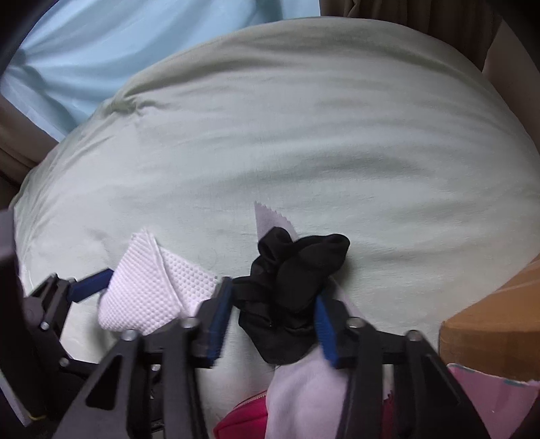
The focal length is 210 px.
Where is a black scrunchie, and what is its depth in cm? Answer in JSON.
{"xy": [293, 283], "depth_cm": 10.1}
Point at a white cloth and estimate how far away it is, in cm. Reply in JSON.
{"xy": [148, 293], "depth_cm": 12.7}
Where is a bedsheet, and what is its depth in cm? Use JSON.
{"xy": [303, 134], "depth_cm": 16.3}
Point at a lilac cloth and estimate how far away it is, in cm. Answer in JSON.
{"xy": [303, 388], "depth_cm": 7.5}
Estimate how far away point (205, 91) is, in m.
0.221
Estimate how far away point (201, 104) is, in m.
0.212
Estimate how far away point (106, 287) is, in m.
0.138
